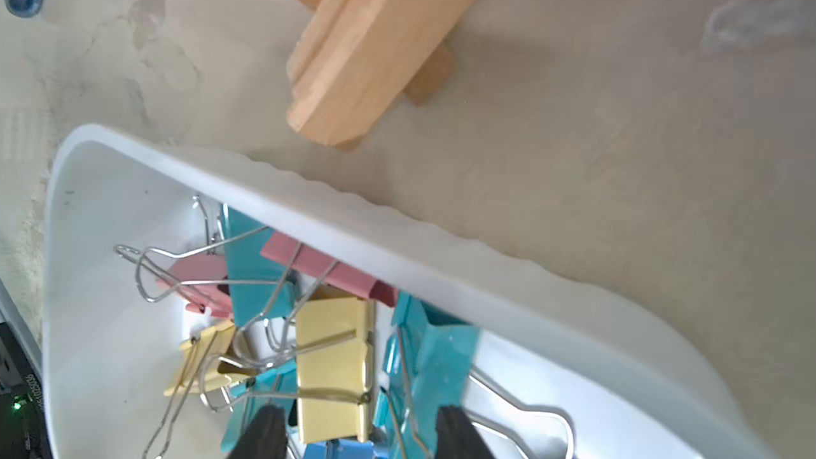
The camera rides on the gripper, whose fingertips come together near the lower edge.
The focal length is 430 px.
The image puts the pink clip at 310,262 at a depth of 152 millimeters.
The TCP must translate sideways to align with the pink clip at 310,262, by 19 millimeters to the left.
